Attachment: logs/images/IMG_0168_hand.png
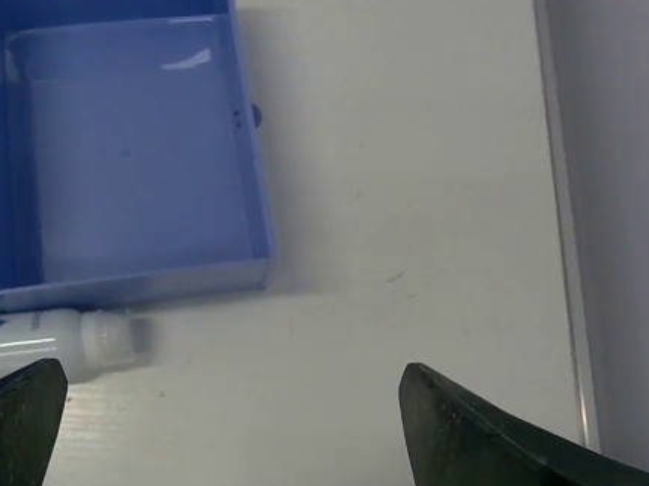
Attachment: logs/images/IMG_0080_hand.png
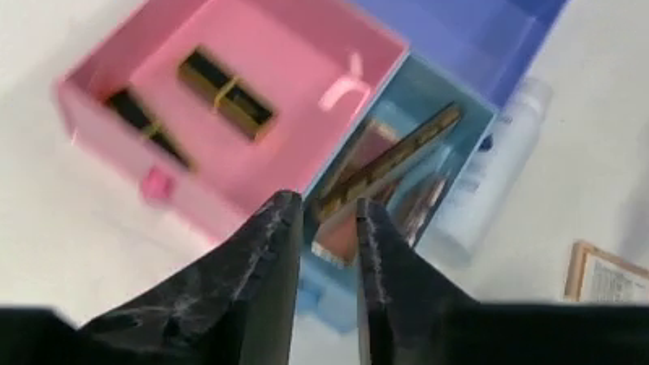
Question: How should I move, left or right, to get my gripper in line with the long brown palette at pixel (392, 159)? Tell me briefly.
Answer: For the long brown palette at pixel (392, 159), it's right.

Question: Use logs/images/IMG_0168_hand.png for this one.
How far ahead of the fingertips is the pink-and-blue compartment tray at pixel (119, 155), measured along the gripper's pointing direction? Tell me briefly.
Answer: That'd be 264 millimeters.

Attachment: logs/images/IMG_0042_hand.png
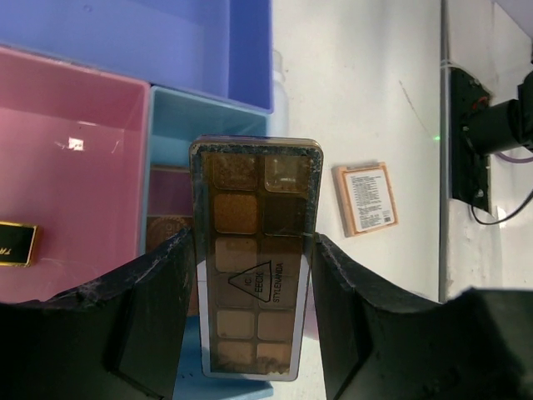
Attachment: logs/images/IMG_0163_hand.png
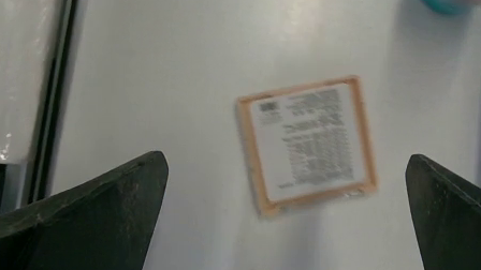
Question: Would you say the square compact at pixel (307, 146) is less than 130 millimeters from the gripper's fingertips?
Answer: yes

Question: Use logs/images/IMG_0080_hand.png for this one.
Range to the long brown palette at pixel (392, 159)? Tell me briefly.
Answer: 395 millimeters, roughly.

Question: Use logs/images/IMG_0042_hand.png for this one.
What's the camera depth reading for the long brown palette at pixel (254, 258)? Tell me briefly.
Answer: 138 millimeters, roughly.

